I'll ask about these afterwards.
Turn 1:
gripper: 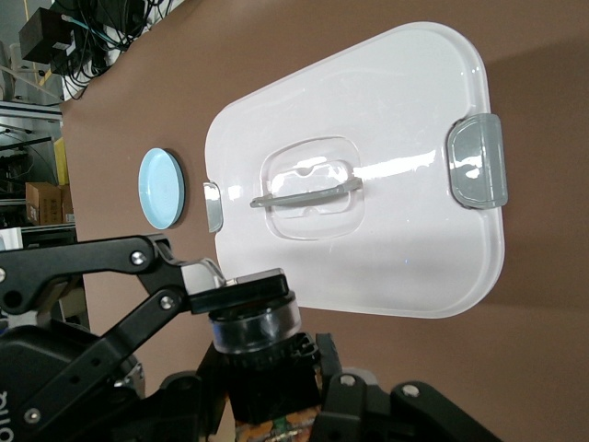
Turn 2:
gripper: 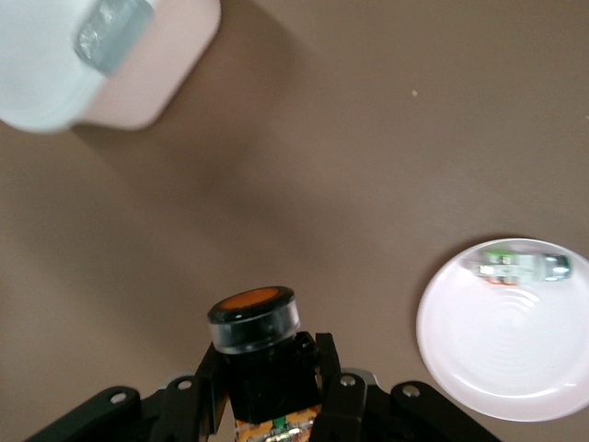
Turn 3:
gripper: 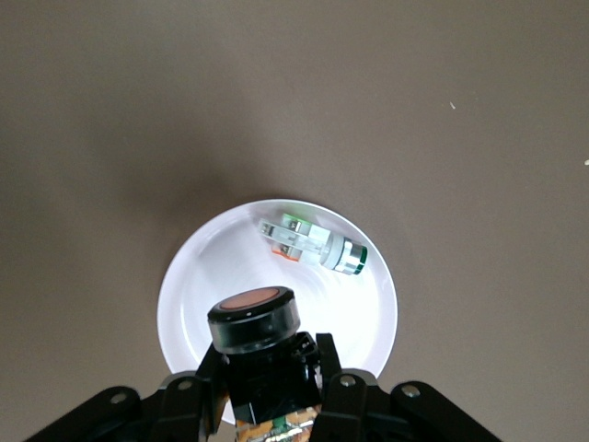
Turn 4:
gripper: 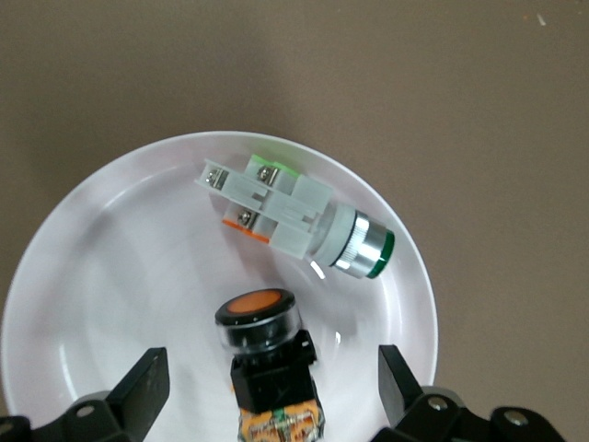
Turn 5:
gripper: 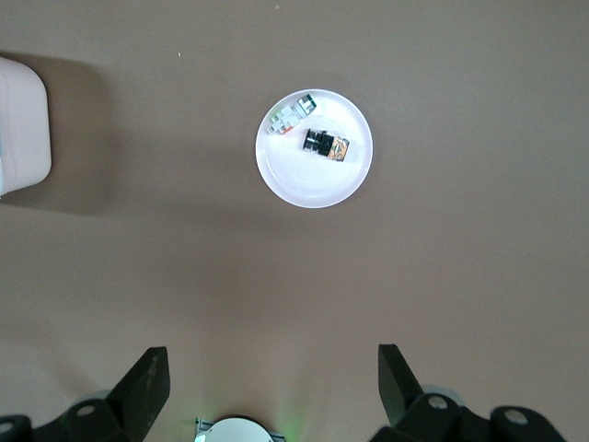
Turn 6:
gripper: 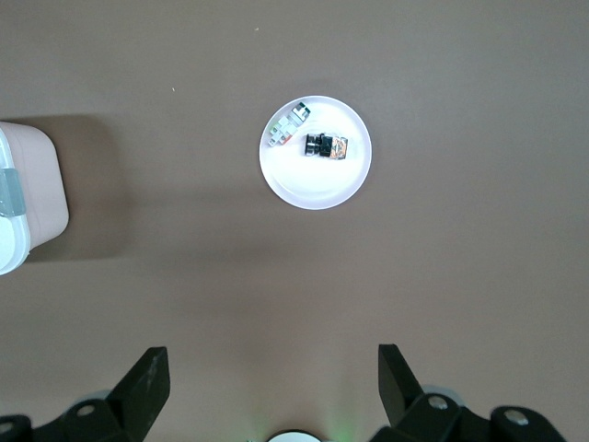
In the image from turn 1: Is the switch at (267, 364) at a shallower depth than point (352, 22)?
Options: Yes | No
Yes
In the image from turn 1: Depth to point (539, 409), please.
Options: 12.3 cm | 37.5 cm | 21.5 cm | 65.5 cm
37.5 cm
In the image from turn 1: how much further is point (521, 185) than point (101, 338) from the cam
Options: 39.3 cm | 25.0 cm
25.0 cm
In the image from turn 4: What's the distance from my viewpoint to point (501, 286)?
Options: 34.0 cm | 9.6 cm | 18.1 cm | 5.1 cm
18.1 cm
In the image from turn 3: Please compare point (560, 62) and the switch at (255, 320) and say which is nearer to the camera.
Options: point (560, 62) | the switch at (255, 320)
the switch at (255, 320)
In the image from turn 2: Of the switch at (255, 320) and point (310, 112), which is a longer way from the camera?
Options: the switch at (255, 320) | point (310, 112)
point (310, 112)
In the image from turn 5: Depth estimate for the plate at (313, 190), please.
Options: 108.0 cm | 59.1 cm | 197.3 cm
59.1 cm
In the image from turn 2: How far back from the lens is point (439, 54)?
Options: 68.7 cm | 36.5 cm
36.5 cm
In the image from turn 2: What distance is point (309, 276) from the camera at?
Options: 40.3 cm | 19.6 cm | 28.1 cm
40.3 cm
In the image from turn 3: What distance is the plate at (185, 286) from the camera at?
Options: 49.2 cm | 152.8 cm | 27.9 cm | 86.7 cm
27.9 cm
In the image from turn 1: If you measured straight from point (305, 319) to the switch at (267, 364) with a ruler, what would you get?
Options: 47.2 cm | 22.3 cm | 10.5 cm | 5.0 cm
47.2 cm
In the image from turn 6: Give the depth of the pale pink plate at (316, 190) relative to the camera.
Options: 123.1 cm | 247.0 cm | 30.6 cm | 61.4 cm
61.4 cm
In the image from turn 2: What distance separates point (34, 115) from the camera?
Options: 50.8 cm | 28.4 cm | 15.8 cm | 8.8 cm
28.4 cm
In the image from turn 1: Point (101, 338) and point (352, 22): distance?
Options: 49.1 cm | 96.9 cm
49.1 cm
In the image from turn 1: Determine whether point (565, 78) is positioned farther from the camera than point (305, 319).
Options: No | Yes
No
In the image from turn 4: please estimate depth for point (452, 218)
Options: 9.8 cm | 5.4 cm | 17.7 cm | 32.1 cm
17.7 cm
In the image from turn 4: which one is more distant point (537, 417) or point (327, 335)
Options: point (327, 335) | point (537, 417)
point (327, 335)
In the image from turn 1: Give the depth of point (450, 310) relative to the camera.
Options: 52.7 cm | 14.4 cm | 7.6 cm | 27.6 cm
27.6 cm
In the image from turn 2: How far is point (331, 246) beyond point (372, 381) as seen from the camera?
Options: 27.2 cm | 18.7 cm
27.2 cm
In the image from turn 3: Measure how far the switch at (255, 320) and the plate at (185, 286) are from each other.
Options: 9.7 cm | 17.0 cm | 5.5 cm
17.0 cm
